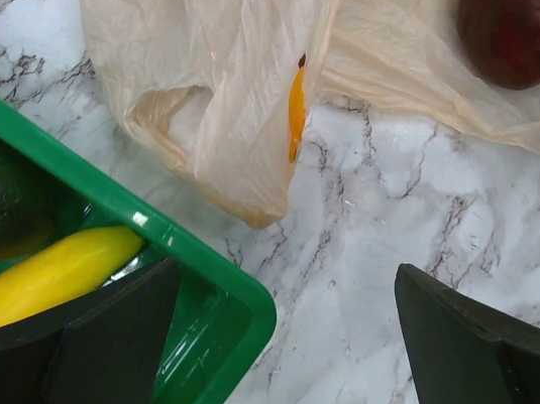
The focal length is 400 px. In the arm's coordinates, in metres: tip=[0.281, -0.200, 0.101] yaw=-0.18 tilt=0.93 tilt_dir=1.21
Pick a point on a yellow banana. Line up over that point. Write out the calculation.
Yellow banana: at (55, 275)
Spot straight below the gripper: (256, 261)
Offset right in the image: about -0.094 m
Offset up in the image: about -0.003 m
Image right, in the arm's axes = (cos(yaw), sin(yaw)) = (cos(-0.18), sin(-0.18)) = (0.984, -0.179)
Image up, in the arm's axes = (-sin(yaw), cos(yaw)) = (0.179, 0.984)
Move = offset right * image right + offset up * image up = -0.094 * (0.984, -0.179) + (-0.003) * (0.179, 0.984) = (-0.093, 0.014) m
Target = tip + move = (0.281, -0.200) + (-0.093, 0.014) = (0.188, -0.186) m
Distance to move = sqrt((-0.093)^2 + 0.014^2) = 0.094 m
Lined up before the move (within 0.02 m)? 0.094 >= 0.02, so no
